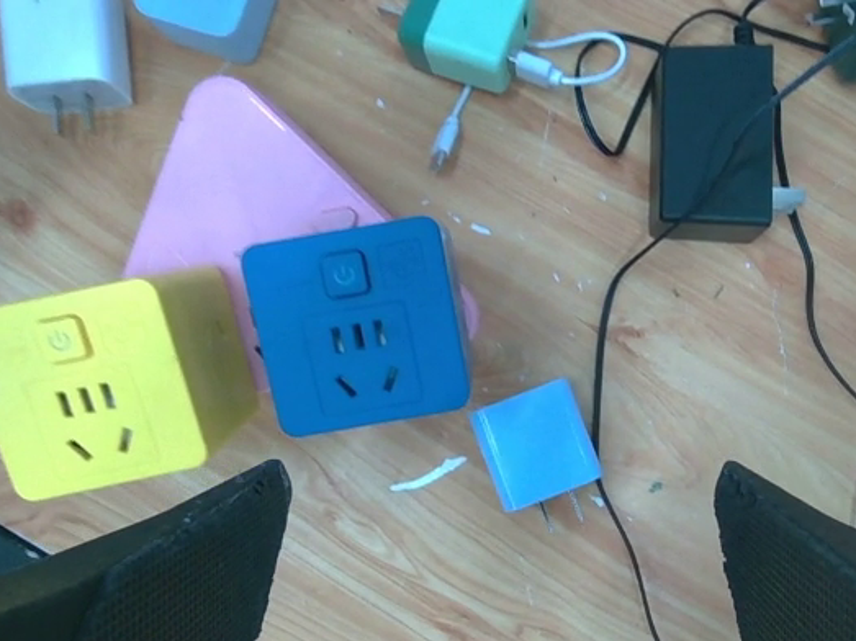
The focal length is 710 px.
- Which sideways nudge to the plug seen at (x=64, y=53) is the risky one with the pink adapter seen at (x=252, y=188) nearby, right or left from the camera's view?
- Right.
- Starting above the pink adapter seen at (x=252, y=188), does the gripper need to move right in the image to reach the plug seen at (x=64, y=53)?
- No.
